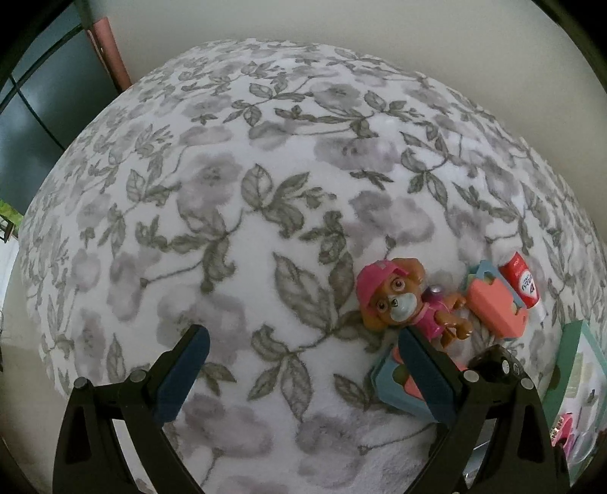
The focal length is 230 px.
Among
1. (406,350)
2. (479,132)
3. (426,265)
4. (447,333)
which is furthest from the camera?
(479,132)

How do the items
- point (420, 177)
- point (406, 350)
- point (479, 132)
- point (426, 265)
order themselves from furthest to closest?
1. point (479, 132)
2. point (420, 177)
3. point (426, 265)
4. point (406, 350)

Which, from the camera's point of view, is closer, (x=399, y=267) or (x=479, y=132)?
(x=399, y=267)

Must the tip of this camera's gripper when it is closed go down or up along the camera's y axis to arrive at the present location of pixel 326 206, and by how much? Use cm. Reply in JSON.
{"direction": "up", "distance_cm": 7.6}

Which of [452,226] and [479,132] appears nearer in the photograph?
[452,226]

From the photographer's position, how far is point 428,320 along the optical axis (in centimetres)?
11.5

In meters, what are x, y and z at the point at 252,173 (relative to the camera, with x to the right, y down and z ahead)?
(-0.043, -0.075, 0.187)

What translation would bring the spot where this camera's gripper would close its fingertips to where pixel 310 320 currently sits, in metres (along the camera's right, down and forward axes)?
(0.005, 0.003, 0.017)

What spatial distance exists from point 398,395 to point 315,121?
0.818 feet

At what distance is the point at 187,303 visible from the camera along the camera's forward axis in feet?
0.50

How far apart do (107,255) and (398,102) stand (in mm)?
372

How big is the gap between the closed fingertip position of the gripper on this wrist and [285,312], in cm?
2.2

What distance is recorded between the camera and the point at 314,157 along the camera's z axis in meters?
0.19

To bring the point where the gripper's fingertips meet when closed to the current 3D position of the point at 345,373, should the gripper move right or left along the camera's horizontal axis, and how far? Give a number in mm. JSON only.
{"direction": "right", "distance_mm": 27}

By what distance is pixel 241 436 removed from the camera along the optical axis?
120 millimetres

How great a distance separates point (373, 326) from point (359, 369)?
0.03 metres

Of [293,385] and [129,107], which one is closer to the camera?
[293,385]

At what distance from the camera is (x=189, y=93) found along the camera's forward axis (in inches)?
10.14

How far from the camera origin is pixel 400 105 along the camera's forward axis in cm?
22.4

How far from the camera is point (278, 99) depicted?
23.1 centimetres

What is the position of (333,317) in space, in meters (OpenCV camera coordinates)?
(0.020, 0.036, 0.147)

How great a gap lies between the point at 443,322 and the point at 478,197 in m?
0.15

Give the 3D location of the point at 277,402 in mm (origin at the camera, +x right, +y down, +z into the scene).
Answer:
(-16, 90, 129)

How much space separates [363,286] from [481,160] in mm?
224

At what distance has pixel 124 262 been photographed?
165 millimetres

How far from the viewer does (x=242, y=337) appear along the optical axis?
14.4 cm

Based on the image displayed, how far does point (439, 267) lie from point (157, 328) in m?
0.22
